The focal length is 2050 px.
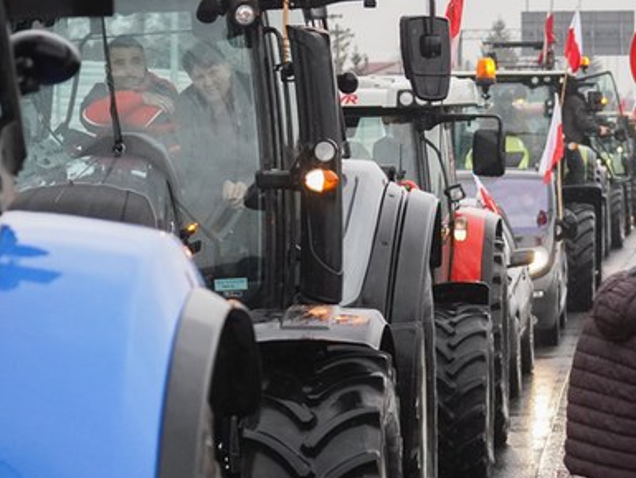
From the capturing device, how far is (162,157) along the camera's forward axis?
22.8 feet

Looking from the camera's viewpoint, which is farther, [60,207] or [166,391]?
[60,207]

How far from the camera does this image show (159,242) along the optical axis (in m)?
4.16

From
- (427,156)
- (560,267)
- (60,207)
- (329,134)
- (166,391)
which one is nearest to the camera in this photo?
(166,391)

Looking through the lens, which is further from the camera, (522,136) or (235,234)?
(522,136)

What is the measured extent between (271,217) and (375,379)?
883mm

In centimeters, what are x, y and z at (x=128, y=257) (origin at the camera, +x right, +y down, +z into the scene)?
(-36, 3, 390)

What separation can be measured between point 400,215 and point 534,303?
34.9 ft

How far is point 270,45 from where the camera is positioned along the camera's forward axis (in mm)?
7266

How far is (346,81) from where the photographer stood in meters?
10.1

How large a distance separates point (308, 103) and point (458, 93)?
1100 centimetres

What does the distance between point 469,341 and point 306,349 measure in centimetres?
497

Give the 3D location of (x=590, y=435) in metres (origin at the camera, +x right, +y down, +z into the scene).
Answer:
(0.86, 0.62, 6.43)

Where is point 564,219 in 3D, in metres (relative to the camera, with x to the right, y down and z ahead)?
(2.58, -0.21, 21.38)

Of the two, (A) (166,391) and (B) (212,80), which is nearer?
(A) (166,391)

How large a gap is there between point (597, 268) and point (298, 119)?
1589 centimetres

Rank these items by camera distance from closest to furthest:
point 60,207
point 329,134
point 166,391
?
point 166,391, point 60,207, point 329,134

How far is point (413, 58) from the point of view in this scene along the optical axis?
29.2 feet

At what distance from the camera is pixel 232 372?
4681 millimetres

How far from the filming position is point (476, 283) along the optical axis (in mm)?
12028

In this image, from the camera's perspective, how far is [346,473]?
6386 mm

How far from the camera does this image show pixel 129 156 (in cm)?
681

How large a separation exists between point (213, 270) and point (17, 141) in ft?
10.4
